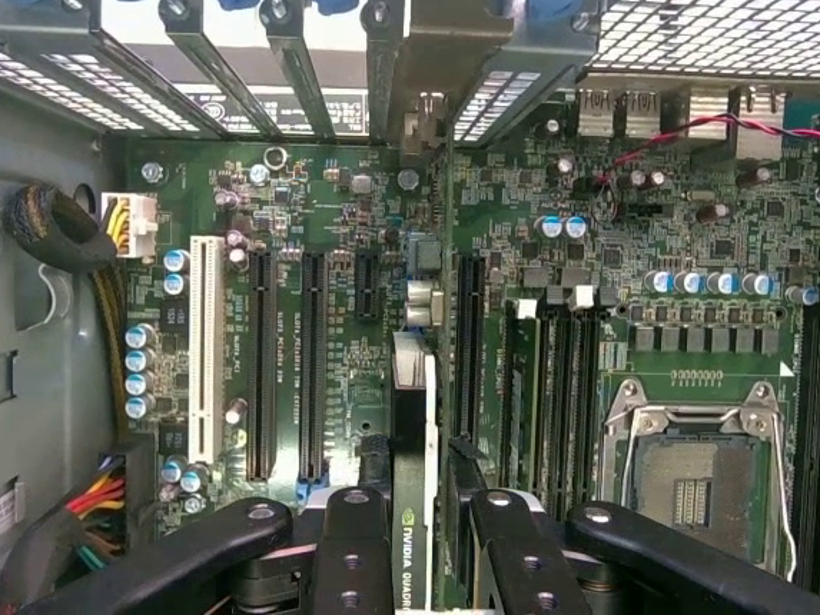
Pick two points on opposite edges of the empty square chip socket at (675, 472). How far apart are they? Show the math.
True size ~ 7.6 cm
Edges: (601, 471), (784, 475)
Size in the image = sqrt((784 - 601)**2 + (475 - 471)**2) = 183 px
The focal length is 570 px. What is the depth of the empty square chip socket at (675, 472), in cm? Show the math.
Depth = focal length * true size / size in the image = 570 * 7.6 / 183 = 23.7 cm
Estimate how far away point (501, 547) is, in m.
0.087
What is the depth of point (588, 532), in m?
0.094
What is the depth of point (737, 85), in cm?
19.2
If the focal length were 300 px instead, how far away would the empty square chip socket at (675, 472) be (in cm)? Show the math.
Depth = focal length * true size / size in the image = 300 * 7.6 / 183 = 12.5 cm
